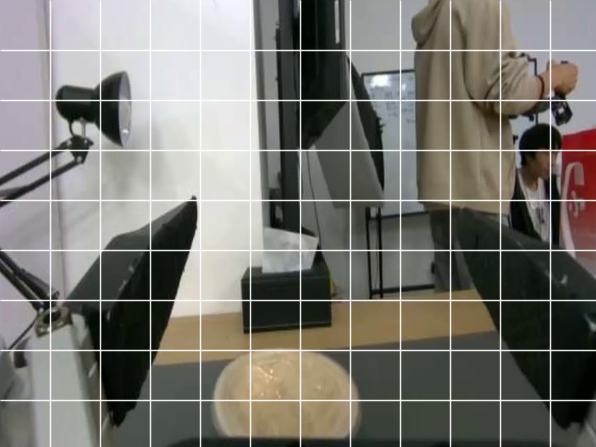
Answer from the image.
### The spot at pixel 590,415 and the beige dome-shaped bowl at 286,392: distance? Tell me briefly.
approx 390 millimetres

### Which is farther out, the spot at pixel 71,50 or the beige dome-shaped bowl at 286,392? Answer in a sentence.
I think the spot at pixel 71,50.

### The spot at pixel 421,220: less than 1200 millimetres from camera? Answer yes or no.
No

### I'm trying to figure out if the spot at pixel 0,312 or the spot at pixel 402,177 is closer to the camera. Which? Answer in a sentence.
That's the spot at pixel 0,312.

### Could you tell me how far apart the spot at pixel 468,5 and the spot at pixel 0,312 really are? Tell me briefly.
Looks like 1656 millimetres.

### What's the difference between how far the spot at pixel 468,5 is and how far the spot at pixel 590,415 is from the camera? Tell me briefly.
About 1175 millimetres.

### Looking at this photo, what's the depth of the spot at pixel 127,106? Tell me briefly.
Around 747 millimetres.

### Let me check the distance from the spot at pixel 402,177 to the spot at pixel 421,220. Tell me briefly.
Estimated: 375 millimetres.

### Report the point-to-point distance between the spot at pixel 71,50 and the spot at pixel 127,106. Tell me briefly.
Roughly 285 millimetres in a straight line.

